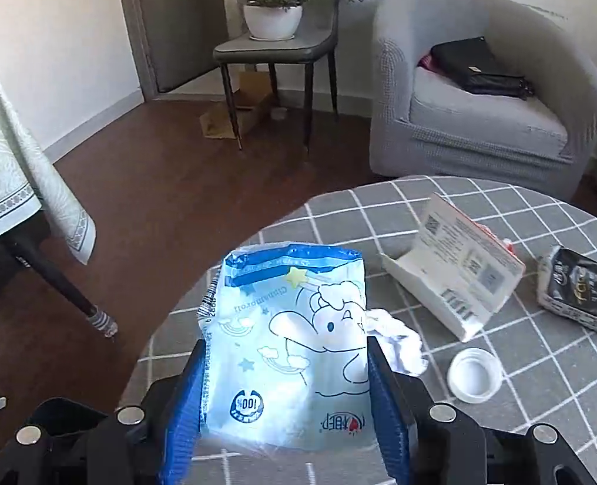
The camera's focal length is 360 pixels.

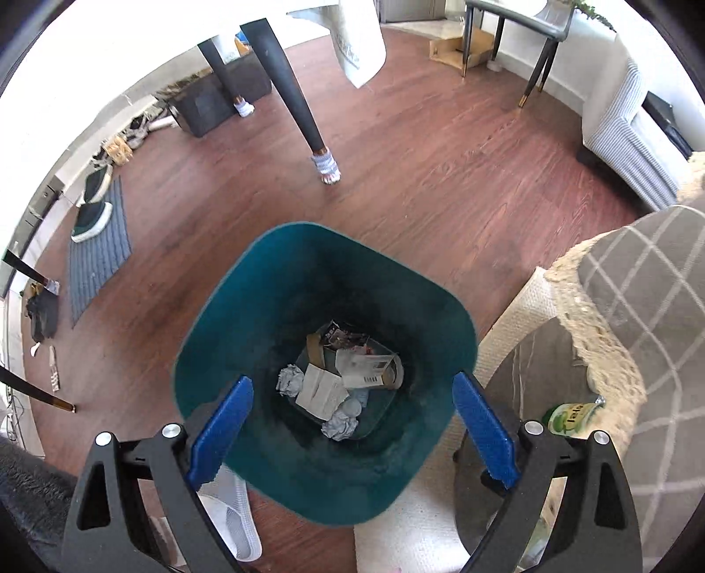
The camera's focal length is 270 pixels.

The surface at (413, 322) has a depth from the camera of 0.311 m.
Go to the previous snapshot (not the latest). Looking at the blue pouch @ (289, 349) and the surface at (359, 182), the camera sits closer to the blue pouch @ (289, 349).
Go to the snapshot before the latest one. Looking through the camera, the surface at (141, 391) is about 0.180 m away.
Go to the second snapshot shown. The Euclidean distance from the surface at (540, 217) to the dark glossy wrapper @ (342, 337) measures 0.589 m.
